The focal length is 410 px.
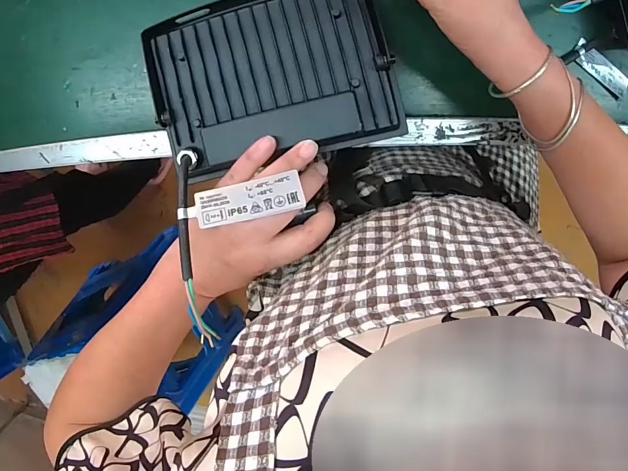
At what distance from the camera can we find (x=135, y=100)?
30.6 cm

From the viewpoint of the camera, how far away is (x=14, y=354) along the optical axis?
1.240 meters

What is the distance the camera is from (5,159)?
32.0 centimetres

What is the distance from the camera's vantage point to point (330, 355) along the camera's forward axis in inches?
6.99

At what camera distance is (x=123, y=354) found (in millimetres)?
299

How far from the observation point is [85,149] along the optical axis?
0.312 m

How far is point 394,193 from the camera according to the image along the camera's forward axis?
0.319 meters

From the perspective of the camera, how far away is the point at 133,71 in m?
0.299

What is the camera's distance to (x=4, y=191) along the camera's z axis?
478 millimetres

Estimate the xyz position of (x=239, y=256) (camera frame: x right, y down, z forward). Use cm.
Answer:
(-5.3, 1.5, 28.7)

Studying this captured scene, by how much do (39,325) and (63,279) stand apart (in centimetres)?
32.7

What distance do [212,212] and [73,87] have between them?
200mm

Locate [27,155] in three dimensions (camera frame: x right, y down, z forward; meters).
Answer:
(-0.279, -0.075, 0.319)

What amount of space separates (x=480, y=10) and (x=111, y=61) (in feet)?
0.964

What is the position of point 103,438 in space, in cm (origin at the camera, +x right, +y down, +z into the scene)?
(-15.9, 16.4, 25.9)

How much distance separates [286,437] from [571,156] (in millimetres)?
237
